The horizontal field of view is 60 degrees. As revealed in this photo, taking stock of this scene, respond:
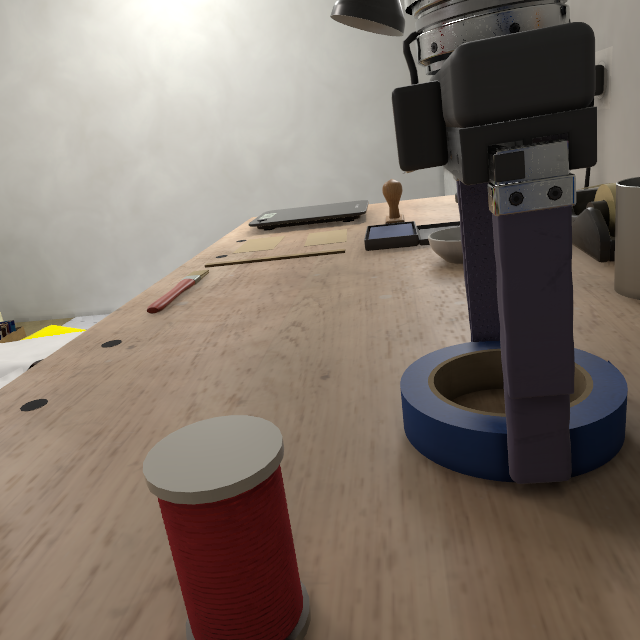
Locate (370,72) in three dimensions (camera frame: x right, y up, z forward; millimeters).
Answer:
(296, 1452, 3278)

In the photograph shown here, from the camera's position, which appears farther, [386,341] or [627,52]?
[627,52]

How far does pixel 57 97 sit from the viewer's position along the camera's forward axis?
354.0 centimetres

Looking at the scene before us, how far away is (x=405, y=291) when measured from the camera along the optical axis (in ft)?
1.830

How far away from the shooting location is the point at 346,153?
3445 millimetres

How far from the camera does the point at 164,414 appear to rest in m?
0.364

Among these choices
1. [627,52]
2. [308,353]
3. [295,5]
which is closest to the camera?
[308,353]

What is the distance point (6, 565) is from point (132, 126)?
12.183 feet

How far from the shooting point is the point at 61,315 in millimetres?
4052

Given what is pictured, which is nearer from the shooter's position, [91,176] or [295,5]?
[295,5]

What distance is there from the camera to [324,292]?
59.2 centimetres

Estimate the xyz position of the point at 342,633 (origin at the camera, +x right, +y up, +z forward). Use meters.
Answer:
(0.008, -0.106, 0.189)

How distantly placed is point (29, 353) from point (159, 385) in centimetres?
194.8

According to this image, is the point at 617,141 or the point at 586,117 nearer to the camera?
the point at 586,117

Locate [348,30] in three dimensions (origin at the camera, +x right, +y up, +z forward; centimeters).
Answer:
(16.4, 166.8, 321.8)

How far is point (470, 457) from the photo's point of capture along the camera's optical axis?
0.845 feet

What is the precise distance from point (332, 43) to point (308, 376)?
3.301m

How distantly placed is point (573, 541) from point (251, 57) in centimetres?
355.8

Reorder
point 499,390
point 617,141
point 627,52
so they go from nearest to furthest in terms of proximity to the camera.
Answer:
point 499,390 < point 627,52 < point 617,141

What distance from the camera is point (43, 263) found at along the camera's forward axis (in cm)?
393.2

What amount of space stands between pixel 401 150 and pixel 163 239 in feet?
12.188

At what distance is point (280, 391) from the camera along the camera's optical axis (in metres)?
0.375

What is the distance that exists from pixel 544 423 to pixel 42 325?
4.248 meters
